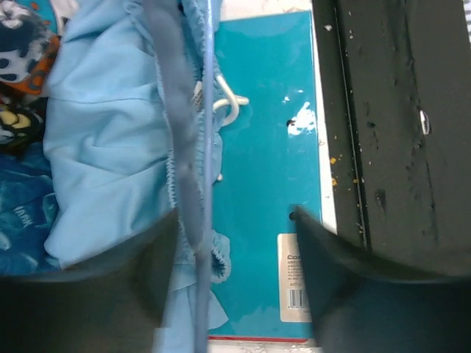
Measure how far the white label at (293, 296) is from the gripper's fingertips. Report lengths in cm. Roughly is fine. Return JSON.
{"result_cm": 15}
